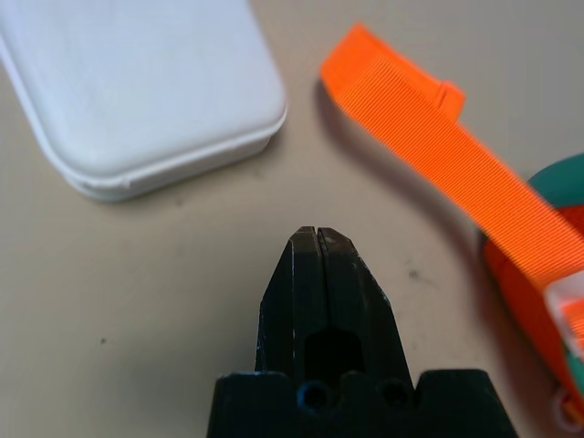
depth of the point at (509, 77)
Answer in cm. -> about 23.1 centimetres
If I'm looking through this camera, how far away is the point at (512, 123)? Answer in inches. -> about 8.9 inches
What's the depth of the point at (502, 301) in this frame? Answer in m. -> about 0.205 metres
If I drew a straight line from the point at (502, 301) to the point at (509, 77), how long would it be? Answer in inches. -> about 5.6 inches
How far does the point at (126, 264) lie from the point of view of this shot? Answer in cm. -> about 13.6 centimetres
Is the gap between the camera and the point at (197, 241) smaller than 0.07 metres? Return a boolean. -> false
